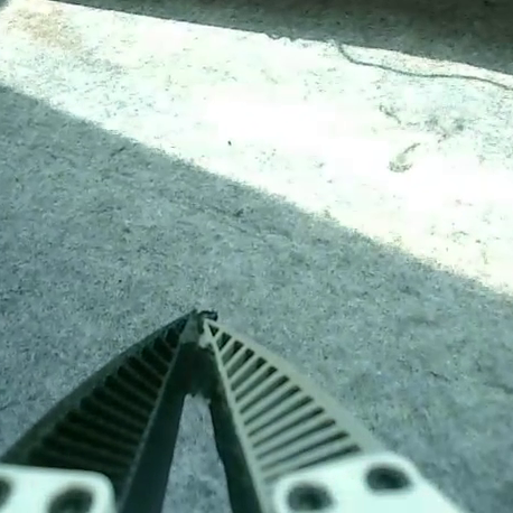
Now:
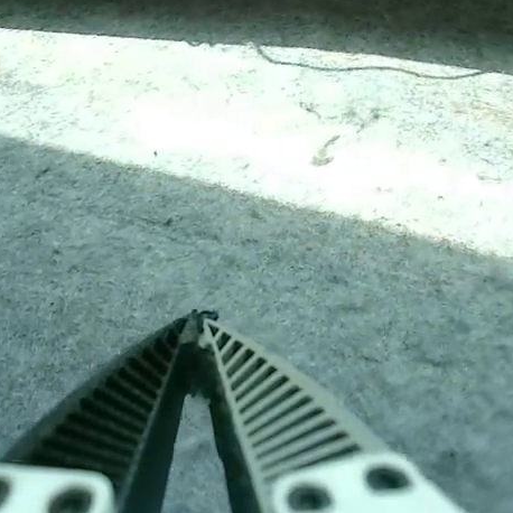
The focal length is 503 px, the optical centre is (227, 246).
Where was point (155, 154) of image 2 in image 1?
[229, 143]
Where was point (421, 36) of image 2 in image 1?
out of view
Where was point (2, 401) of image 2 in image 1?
[67, 370]
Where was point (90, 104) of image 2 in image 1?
[167, 88]
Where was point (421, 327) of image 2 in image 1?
[496, 350]
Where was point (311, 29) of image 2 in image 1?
[396, 32]
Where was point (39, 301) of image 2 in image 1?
[108, 277]
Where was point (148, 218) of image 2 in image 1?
[218, 207]
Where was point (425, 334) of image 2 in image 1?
[500, 357]
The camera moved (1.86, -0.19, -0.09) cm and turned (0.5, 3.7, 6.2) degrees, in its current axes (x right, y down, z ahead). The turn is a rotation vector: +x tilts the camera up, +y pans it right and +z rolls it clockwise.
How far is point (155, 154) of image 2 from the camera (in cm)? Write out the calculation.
Match in image 1: (229, 143)
Lens distortion: small
With the camera's turn undone = (229, 143) rotated by (-0.5, -3.7, -6.2) degrees = (186, 149)
Disparity in x = 186 − 155 = 31 px
Pixels from centre = 186 − 227 = -41 px
Depth = (focal length × move right − pixels from centre × move ahead) / disparity = (503 × 1.86 − (-41) × (-0.09)) / 31 = (935.58 − 3.69) / 31 = 931.89 / 31 = 30.1 cm
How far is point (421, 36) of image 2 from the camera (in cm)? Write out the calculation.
Match in image 1: out of view, so can't triangulate
Estimated depth ≈ 34.8 cm
